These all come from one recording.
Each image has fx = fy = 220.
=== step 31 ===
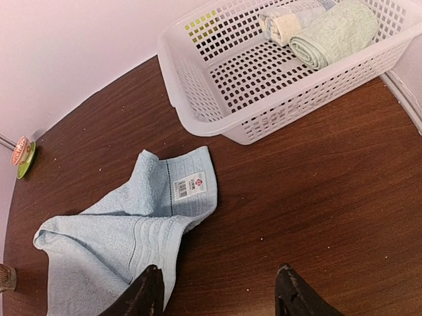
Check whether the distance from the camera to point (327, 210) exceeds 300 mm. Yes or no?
no

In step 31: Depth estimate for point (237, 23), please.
approx. 353 mm

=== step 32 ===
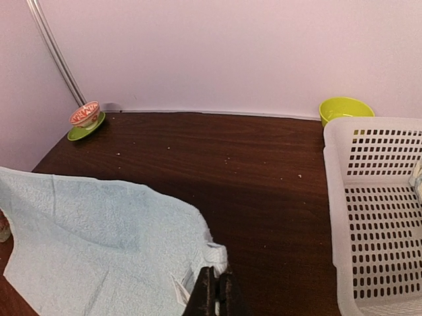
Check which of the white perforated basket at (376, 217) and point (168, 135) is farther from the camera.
point (168, 135)

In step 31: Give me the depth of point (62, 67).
approx. 505 mm

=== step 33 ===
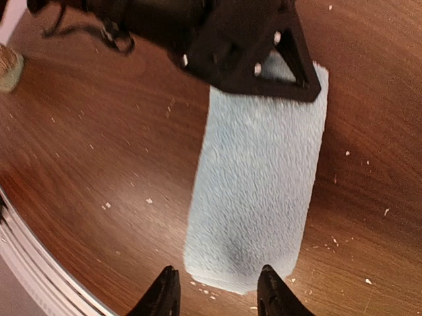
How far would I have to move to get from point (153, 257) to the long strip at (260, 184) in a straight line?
approx. 128 mm

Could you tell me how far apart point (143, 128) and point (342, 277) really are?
approx. 234 mm

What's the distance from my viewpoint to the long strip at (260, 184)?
approx. 154 mm

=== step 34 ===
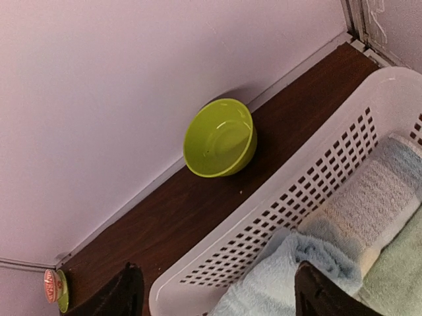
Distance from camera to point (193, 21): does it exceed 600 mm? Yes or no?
no

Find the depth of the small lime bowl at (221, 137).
approx. 347 mm

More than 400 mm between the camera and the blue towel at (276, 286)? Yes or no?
no

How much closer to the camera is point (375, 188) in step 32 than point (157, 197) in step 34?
125 mm

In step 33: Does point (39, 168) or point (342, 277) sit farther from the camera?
point (39, 168)

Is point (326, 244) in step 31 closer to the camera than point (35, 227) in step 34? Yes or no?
yes

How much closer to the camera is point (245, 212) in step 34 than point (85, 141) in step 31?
289 mm

